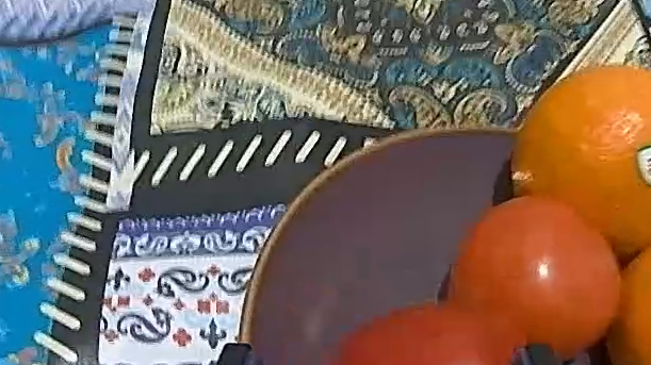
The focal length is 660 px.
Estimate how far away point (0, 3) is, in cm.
26.3
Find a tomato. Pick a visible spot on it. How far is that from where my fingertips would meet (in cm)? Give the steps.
Where the fingertips would meet: at (391, 364), depth: about 13.1 cm
Tomato: at (535, 263), depth: about 16.6 cm
Forward = object depth - fingertip depth = 16.6 - 13.1 = 3.5 cm
Right of the fingertips: about 3.7 cm
Down from the fingertips: about -1.7 cm
Distance = sqrt(forward^2 + right^2 + down^2) = sqrt(3.5^2 + 3.7^2 + (-1.7)^2) = 5.4 cm
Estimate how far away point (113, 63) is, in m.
0.246
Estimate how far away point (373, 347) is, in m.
0.130
